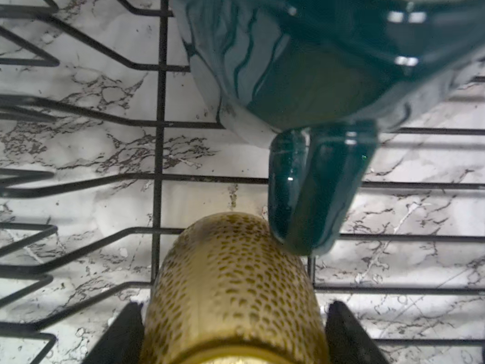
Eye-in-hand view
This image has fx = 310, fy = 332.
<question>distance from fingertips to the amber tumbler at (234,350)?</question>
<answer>The gap is 0.023 metres.</answer>
